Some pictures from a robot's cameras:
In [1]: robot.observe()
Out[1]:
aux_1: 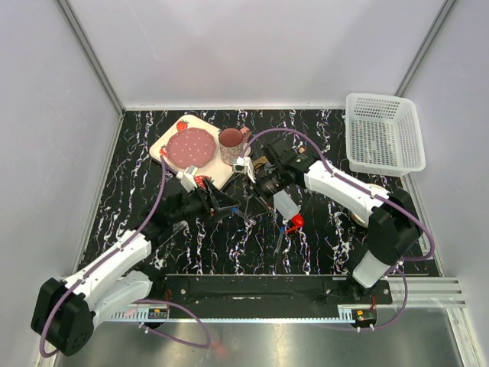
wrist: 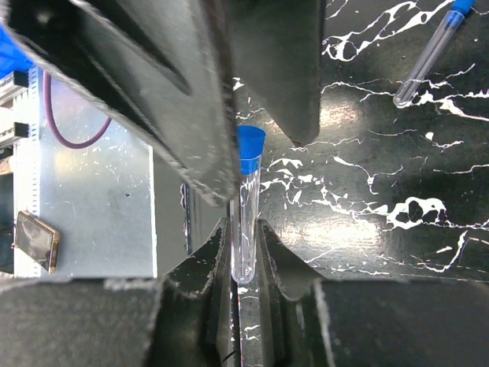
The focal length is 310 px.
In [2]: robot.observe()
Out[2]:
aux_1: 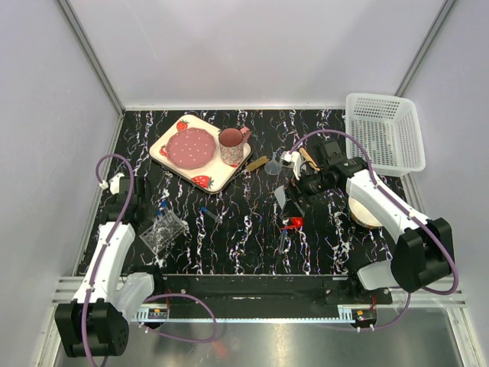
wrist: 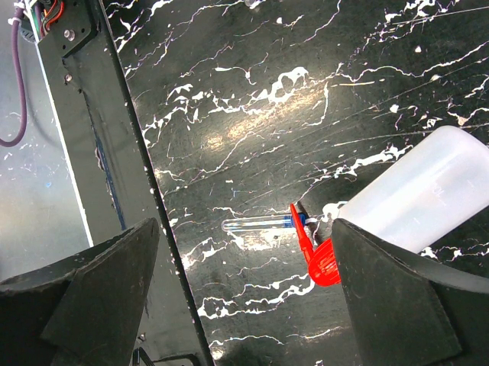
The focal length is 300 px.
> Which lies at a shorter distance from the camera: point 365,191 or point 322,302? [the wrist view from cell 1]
Point 322,302
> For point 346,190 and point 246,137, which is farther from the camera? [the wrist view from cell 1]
Point 346,190
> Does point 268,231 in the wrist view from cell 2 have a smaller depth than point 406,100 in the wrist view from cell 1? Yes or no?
No
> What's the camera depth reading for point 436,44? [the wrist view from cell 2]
9.2 inches
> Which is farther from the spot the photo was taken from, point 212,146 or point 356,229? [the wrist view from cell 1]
Point 356,229
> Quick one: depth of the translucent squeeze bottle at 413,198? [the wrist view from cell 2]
7.9 inches
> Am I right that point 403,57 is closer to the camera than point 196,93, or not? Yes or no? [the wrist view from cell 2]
Yes
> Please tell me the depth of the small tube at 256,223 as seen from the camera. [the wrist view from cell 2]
11.8 inches
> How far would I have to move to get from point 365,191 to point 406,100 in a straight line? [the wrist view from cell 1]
3.2 inches
